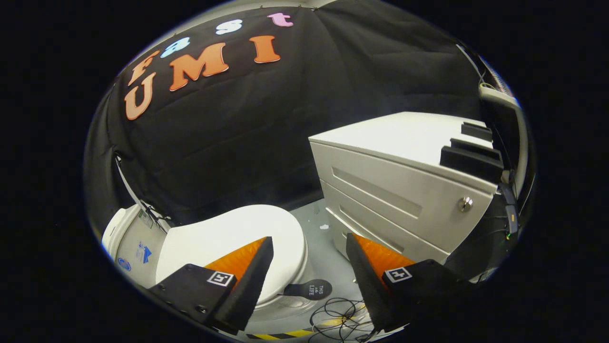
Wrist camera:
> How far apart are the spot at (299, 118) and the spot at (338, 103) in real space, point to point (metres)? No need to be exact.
About 0.31m.
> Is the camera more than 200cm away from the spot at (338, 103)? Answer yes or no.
No.
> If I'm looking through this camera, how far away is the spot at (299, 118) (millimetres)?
I'd estimate 896mm.
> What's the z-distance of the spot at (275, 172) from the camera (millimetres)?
1003mm, roughly.
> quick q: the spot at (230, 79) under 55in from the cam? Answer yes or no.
Yes.
